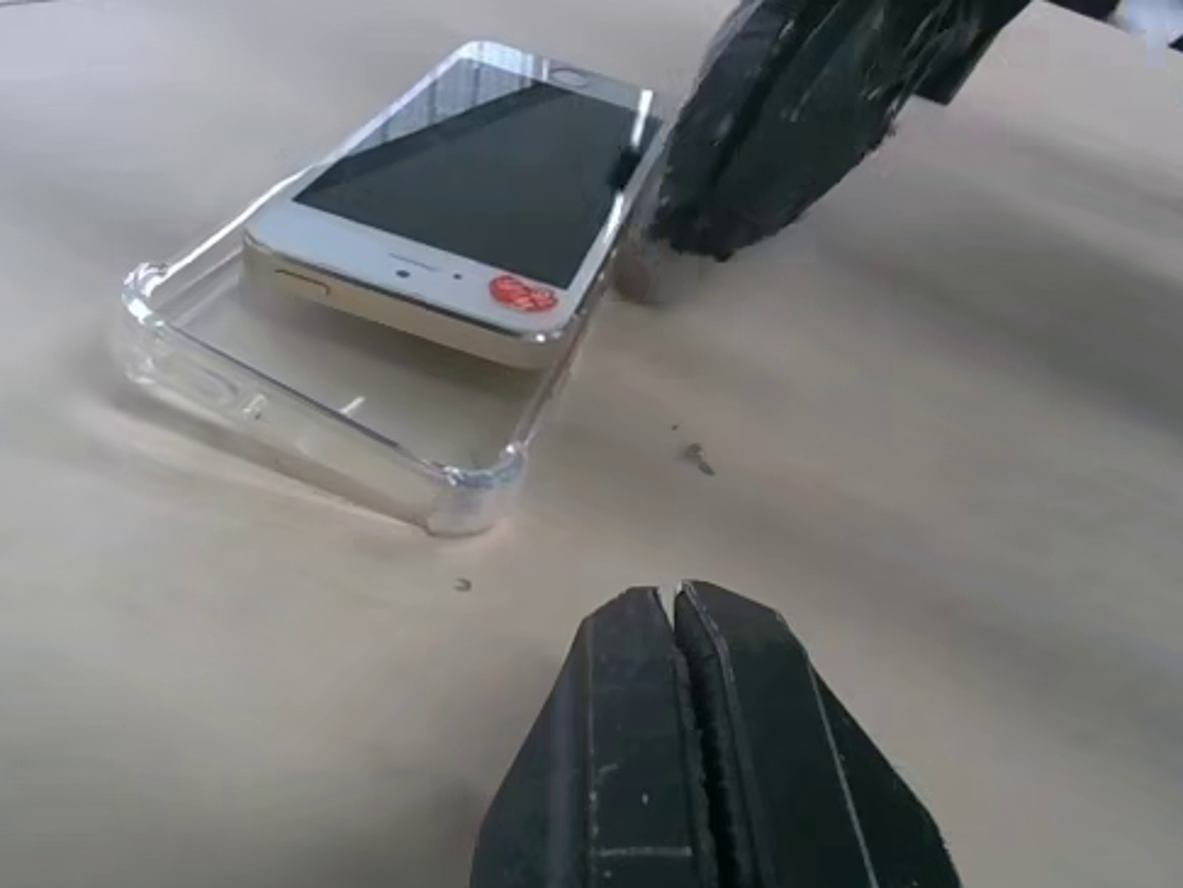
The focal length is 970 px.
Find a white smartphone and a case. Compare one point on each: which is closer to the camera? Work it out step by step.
White smartphone: pixel (466, 220), depth ≈ 15.5 cm
Case: pixel (439, 405), depth ≈ 13.4 cm
Depths: 13.4 < 15.5
Closer to the camera: case
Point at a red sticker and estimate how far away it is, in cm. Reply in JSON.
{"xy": [509, 288], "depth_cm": 14.2}
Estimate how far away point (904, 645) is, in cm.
14.6
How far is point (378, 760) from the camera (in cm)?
11.2
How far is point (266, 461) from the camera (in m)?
0.120
